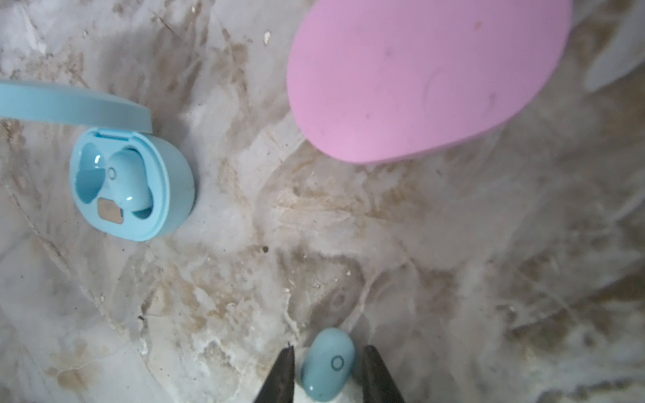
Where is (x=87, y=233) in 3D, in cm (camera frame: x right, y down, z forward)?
(-12.8, 1.7, 15.0)

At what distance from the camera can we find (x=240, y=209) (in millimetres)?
110

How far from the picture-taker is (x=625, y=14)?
6.3cm

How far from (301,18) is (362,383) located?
0.394 feet

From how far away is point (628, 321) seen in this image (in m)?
0.07

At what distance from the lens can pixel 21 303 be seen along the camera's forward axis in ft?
0.61

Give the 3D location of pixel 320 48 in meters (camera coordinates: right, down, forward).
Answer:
(-0.001, -0.034, 0.066)

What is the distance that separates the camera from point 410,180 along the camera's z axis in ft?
0.28

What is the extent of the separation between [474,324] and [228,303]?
94mm

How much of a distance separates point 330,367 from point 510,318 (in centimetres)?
5.8

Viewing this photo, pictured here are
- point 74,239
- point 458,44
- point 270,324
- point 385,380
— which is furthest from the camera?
point 74,239

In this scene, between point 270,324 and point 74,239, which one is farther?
point 74,239

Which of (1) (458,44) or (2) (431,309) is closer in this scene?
(1) (458,44)

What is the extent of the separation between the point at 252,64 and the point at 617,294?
0.13m

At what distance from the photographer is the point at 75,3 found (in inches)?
5.33

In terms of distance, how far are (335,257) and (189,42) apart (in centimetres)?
9.8

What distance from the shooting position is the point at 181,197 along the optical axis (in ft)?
0.35

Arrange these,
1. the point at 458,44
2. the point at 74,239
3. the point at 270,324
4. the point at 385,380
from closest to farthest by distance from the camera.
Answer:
the point at 458,44 < the point at 385,380 < the point at 270,324 < the point at 74,239

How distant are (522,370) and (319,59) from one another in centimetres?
9.9

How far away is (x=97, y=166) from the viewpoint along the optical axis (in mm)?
118

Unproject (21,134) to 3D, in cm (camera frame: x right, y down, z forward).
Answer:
(-17.8, -3.7, 16.5)

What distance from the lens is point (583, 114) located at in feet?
0.22
